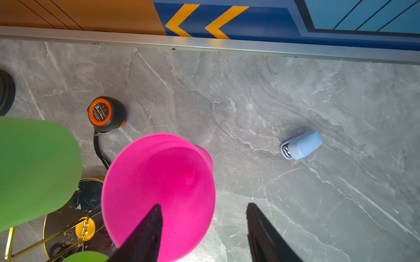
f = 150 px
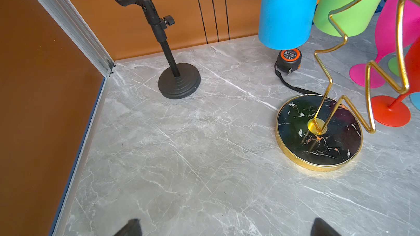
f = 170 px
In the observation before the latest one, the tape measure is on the left.
